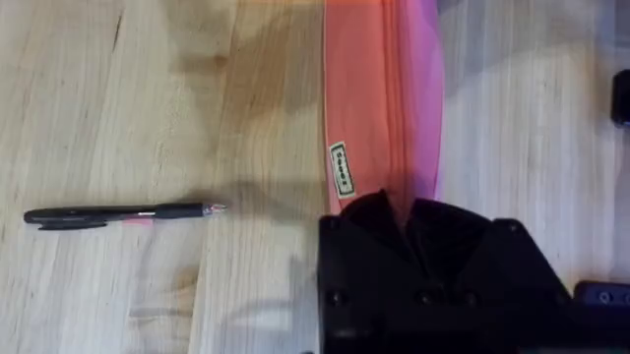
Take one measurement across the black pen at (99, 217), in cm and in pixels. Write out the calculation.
True span ~ 13.4 cm
Endpoints: (25, 220), (214, 213)
Span in the image = sqrt((214 - 25)**2 + (220 - 213)**2) = 189 px
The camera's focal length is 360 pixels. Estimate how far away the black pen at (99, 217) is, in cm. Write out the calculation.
Depth = focal length * true span / span in the image = 360 * 13.4 / 189 = 25.5 cm
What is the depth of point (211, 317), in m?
0.26
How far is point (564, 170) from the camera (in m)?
0.29
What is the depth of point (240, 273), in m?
0.27
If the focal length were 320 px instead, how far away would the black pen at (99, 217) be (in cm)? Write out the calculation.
Depth = focal length * true span / span in the image = 320 * 13.4 / 189 = 22.7 cm
